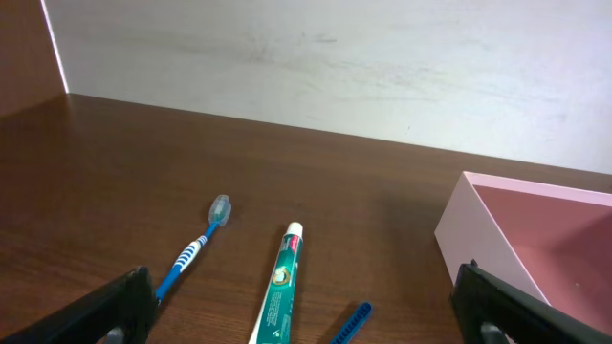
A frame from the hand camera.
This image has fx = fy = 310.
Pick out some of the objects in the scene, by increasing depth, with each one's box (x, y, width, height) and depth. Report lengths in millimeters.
1. green toothpaste tube: [249, 223, 54, 121], 245 mm
2. blue toothbrush: [155, 195, 76, 108], 349 mm
3. pink box: [435, 172, 177, 162], 376 mm

